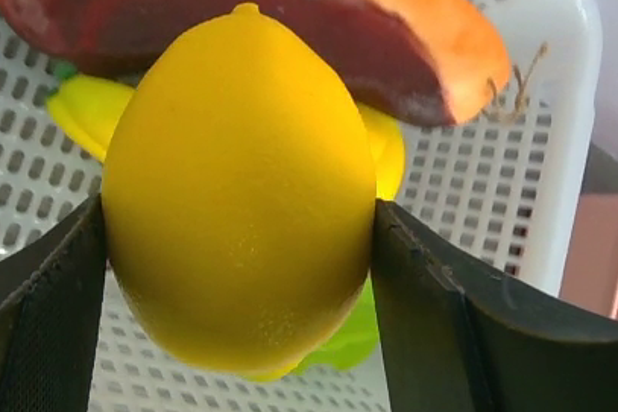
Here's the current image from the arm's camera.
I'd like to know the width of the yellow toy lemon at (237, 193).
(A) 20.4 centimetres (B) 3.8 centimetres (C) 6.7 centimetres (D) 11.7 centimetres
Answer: (C)
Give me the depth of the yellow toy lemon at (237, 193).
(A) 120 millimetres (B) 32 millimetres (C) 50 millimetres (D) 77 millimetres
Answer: (A)
